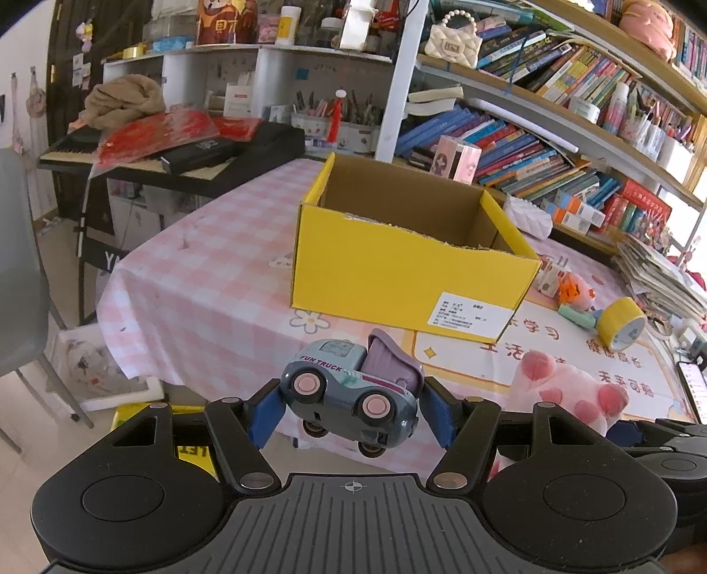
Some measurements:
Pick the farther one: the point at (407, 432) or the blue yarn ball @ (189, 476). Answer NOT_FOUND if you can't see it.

NOT_FOUND

Do you have the grey-blue toy truck in sight? Reply YES or NO.

YES.

depth from camera for the point at (624, 274)
Give it in centimetres.

65.4

For this image, determine the depth of the point at (327, 35). Give it in centimetres.

67.2

